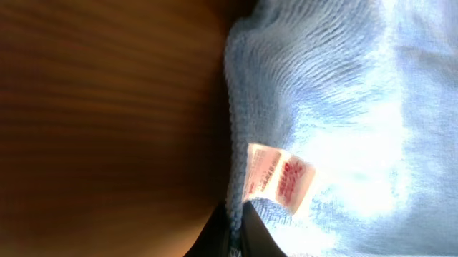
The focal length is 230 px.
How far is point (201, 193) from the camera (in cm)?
9.6
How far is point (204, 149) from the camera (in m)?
0.091
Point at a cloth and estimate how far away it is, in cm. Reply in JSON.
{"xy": [340, 65], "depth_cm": 11.8}
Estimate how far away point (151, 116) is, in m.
0.075
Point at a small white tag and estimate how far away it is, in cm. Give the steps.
Pixel: (280, 175)
Endpoints: (273, 200), (285, 150)
Apparent size = sqrt((285 - 273)^2 + (200 - 150)^2) = 51 px
Physical size: about 2.6 cm
Distance from the camera = focal length * physical size / apparent size = 230 * 2.6 / 51 = 11.7 cm
